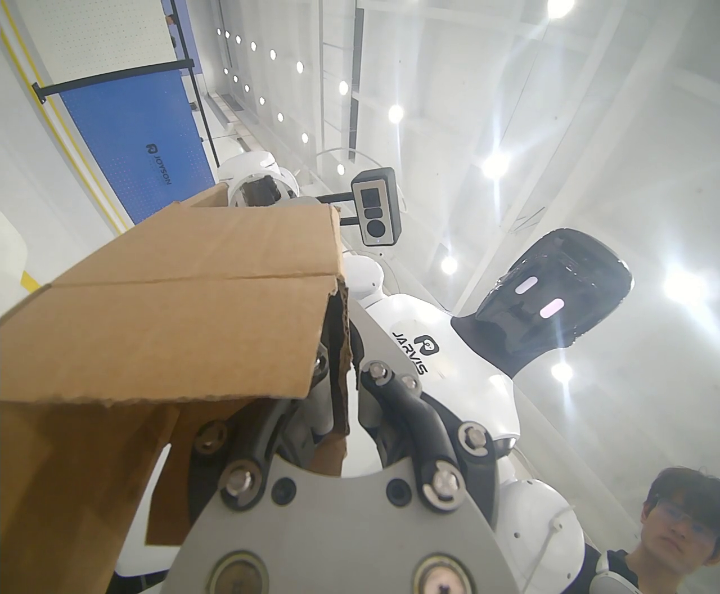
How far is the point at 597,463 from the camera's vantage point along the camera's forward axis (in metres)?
3.056

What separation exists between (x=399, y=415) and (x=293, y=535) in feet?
0.127

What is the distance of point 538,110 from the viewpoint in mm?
2967

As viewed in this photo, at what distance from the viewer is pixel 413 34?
3.494m

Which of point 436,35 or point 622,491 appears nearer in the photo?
point 622,491

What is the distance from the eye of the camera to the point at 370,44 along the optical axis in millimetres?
4048

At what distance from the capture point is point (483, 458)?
0.067 meters

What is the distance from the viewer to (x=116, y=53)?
171.6 centimetres

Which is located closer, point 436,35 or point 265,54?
point 436,35

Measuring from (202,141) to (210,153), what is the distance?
7.55 inches

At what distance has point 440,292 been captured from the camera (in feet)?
16.461

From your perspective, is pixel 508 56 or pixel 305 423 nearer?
pixel 305 423

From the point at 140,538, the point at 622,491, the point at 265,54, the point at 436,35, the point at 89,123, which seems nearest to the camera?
the point at 140,538

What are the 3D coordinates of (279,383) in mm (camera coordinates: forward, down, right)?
(64, 20, -15)

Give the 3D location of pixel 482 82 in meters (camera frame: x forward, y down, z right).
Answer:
(3.184, -2.742, 1.728)

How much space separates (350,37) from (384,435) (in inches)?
234.90

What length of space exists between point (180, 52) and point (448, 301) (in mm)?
4835

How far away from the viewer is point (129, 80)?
1852mm

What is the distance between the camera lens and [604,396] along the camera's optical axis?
2.854m

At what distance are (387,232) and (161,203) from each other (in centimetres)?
314.4

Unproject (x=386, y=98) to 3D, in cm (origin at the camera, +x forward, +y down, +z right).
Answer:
(430.3, -334.6, 69.4)

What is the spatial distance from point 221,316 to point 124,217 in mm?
3399

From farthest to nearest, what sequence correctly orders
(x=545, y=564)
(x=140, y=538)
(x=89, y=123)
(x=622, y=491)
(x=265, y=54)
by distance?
(x=265, y=54) → (x=622, y=491) → (x=89, y=123) → (x=140, y=538) → (x=545, y=564)
